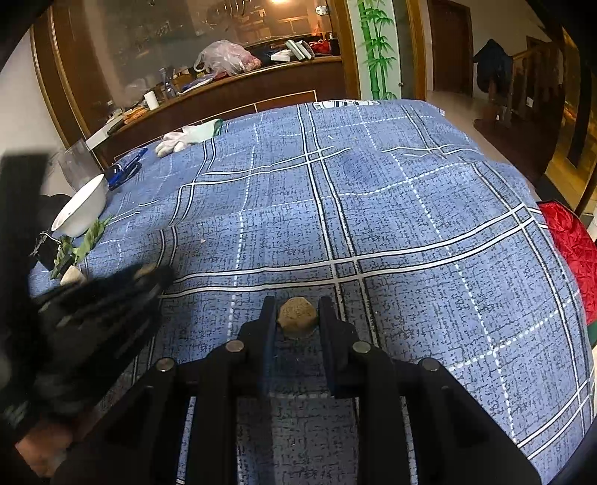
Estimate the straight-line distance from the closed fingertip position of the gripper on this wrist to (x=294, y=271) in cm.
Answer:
3.4

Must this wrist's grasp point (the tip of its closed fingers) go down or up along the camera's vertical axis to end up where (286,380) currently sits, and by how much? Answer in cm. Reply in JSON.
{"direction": "down", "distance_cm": 3.6}

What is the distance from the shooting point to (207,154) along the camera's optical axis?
317 millimetres

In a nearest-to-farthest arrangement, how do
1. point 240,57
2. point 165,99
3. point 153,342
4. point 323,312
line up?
1. point 323,312
2. point 153,342
3. point 240,57
4. point 165,99

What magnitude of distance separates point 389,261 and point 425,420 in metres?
0.11

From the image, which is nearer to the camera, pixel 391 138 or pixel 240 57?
pixel 391 138

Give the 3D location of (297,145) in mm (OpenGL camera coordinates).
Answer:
(2, 131, -278)

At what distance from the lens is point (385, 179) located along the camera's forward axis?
0.20 metres

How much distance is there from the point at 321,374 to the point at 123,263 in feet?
0.75

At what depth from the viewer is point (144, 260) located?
0.648 ft

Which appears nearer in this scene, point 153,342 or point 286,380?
point 286,380

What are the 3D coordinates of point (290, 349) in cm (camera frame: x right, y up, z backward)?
(-0.3, -5.8, -12.2)

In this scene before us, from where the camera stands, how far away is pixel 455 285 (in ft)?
0.40

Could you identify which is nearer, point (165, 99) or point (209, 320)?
point (209, 320)

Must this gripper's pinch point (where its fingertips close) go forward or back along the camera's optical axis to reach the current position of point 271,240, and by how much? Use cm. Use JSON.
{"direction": "forward", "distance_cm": 5.2}

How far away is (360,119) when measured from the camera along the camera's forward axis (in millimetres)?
281

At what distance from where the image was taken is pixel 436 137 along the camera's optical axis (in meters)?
0.23

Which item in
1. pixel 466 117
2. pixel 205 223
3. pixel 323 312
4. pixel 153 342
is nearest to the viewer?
pixel 323 312

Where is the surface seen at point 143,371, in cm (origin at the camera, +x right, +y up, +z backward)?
(-11.1, -9.1, -12.2)

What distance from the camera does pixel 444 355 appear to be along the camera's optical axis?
0.320 feet

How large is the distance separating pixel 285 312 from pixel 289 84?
0.74 meters

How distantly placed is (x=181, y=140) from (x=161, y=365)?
42.3 centimetres

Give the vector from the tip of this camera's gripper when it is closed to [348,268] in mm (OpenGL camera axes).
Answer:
(34, 22, -21)

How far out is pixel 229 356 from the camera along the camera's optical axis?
7.0cm

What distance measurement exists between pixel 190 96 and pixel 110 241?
0.63 meters

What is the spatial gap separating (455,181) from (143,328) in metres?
0.24

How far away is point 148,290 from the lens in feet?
0.38
